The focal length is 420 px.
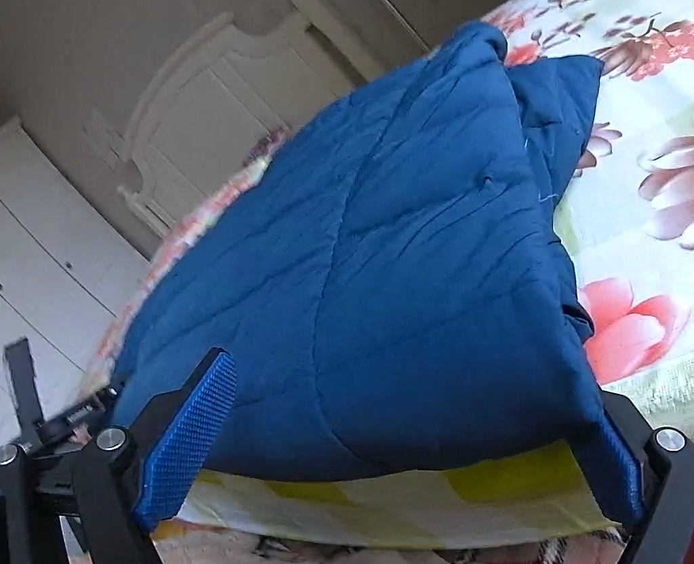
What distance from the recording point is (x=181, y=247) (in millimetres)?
740

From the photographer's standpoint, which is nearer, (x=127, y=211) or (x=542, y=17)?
(x=542, y=17)

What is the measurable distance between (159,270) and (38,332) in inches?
74.07

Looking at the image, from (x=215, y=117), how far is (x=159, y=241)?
1063 millimetres

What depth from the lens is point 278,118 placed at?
4.982 feet

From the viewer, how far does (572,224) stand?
0.15 meters

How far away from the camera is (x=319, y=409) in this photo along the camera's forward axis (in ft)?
0.42

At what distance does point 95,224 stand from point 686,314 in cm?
284.8

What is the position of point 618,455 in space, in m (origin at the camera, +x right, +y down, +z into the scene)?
(0.054, 0.037, 0.066)

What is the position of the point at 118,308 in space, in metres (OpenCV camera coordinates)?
(-1.424, 0.191, 2.323)

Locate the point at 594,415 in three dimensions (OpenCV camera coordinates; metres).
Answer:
(0.052, 0.030, 0.076)

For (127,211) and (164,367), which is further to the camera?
(127,211)

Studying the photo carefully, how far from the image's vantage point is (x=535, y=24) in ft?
1.10

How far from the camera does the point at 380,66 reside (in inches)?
49.90

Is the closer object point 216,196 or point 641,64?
point 641,64

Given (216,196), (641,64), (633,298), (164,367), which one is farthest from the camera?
(216,196)

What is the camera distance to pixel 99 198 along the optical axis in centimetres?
223.9

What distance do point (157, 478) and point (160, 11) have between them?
183.2cm

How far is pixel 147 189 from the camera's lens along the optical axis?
2018 millimetres

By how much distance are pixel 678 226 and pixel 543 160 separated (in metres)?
0.06

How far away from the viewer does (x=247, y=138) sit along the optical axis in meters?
1.62

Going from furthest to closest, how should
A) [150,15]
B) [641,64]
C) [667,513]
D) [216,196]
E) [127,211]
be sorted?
[127,211] → [150,15] → [216,196] → [641,64] → [667,513]

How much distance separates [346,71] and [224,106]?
0.54 meters
